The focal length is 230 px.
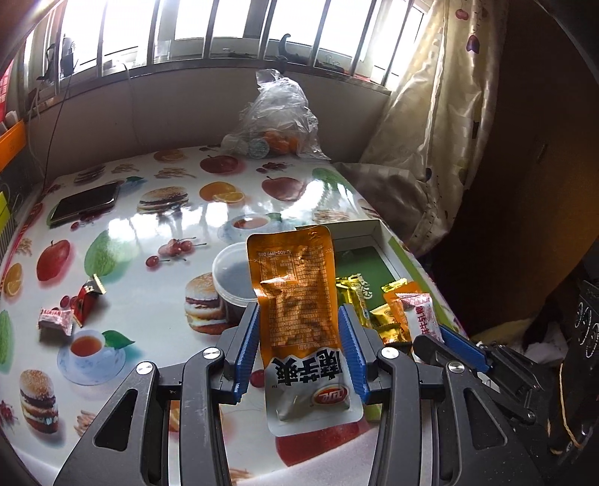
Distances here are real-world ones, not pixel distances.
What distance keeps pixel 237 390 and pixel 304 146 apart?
47.6cm

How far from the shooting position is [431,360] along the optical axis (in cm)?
12.8

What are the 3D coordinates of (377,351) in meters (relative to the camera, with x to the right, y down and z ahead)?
(0.030, 0.038, 0.079)

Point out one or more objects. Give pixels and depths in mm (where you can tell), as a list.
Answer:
- orange pouch (295,295): 128 mm
- clear-lid tub (232,276)

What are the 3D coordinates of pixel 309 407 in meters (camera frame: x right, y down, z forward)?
(0.006, 0.082, 0.102)

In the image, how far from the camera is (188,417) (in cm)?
4.6

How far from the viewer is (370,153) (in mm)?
683

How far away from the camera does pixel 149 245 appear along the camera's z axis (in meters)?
0.269

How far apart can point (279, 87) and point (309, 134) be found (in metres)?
0.120

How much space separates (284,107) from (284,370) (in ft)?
1.507

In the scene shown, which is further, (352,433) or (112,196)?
(112,196)

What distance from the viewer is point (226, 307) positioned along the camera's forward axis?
22.4 centimetres

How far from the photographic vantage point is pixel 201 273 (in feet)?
0.862

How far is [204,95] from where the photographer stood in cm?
42.8

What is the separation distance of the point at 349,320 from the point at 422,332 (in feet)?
0.271

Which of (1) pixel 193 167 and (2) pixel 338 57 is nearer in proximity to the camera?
(1) pixel 193 167

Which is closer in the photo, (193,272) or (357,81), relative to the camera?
(193,272)

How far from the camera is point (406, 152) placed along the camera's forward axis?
653 millimetres
